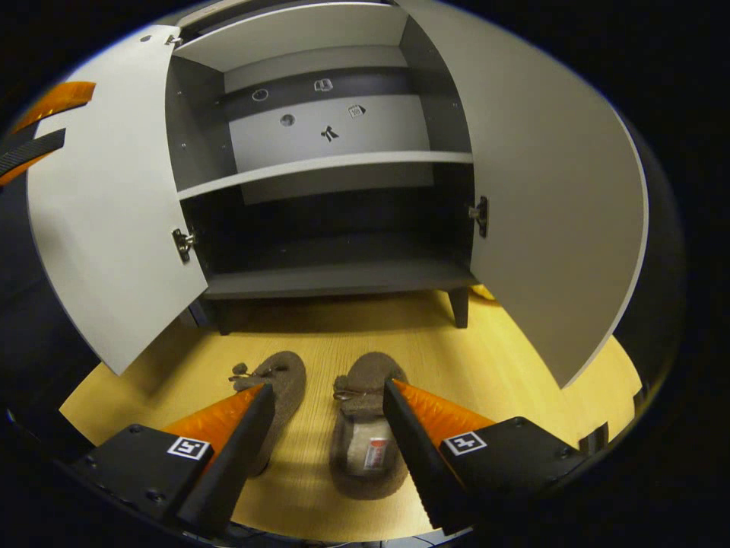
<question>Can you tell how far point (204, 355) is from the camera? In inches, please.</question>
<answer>Approx. 14.2 in</answer>
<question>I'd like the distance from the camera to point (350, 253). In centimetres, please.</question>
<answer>Approx. 46.0 cm</answer>
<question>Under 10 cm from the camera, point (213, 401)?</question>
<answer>No</answer>
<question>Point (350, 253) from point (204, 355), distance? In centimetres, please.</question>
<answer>Approx. 36.5 cm</answer>
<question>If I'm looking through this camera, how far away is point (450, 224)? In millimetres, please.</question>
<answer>Approx. 445 mm</answer>
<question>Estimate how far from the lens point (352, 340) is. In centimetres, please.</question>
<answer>Approx. 40.9 cm</answer>
